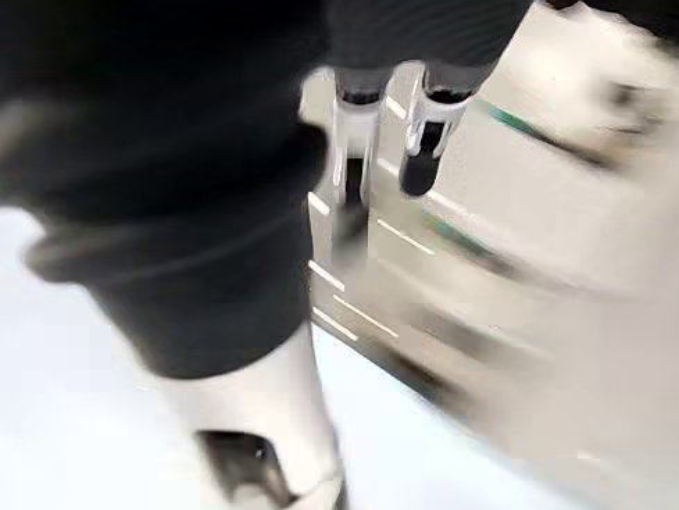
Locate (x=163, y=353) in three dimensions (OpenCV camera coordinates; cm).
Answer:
(-3.3, 1.8, 7.8)

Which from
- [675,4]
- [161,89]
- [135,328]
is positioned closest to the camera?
[161,89]

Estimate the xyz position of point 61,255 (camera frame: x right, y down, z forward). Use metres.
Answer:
(-0.039, 0.000, 0.060)

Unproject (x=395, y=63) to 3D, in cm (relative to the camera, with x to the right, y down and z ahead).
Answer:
(1.0, -3.5, 8.8)

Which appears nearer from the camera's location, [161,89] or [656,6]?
[161,89]

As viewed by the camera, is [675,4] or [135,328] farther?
[675,4]

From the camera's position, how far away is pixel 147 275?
0.062 metres

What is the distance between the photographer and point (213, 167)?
60mm

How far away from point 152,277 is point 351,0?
0.166ft

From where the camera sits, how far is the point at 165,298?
2.66 inches

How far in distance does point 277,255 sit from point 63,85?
3.7cm

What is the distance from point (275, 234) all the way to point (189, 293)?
0.017 m

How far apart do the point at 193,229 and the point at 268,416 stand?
0.179 ft

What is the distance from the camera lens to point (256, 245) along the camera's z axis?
0.228 ft

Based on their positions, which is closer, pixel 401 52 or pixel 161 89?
pixel 161 89

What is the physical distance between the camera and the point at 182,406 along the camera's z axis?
0.305ft

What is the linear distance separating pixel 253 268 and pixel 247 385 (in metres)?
0.033

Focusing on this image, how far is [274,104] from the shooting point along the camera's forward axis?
0.063 m

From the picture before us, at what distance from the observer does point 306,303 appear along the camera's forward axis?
92mm

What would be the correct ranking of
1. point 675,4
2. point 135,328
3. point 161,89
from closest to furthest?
1. point 161,89
2. point 135,328
3. point 675,4

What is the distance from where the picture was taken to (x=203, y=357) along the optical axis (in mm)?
81

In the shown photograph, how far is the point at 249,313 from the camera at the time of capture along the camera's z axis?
78 millimetres

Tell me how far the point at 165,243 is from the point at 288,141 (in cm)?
2.3
